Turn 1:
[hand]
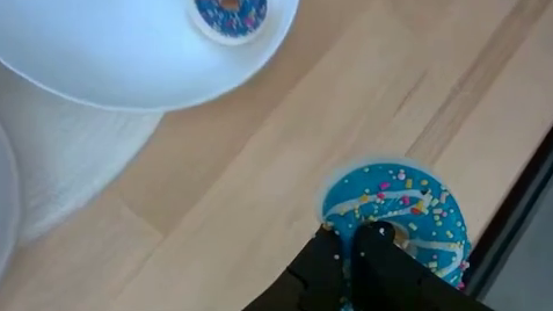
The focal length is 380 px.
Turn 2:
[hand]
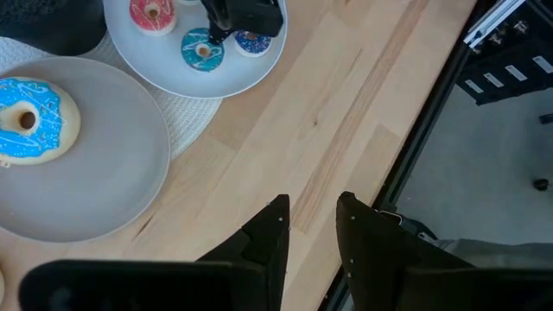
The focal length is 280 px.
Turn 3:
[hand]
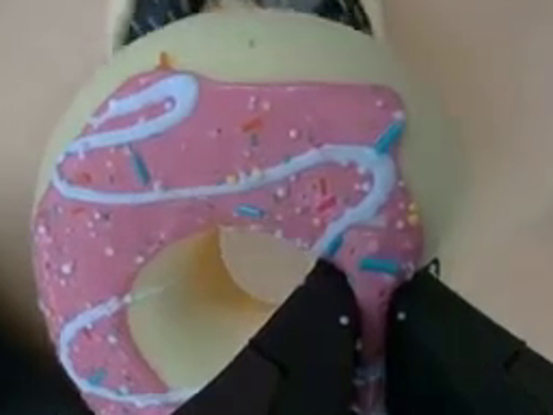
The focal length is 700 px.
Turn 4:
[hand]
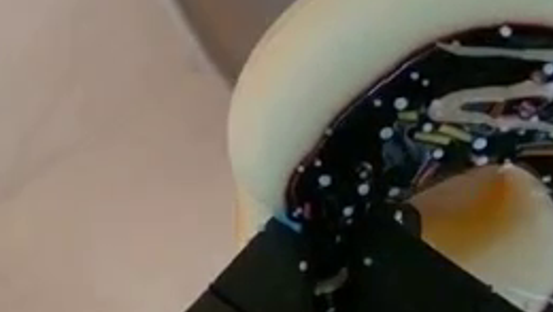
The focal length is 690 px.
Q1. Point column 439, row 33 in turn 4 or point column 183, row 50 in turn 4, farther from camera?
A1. point column 183, row 50 in turn 4

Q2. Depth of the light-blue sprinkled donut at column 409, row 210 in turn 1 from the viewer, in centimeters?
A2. 9.7

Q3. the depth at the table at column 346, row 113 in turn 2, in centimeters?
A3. 37.3

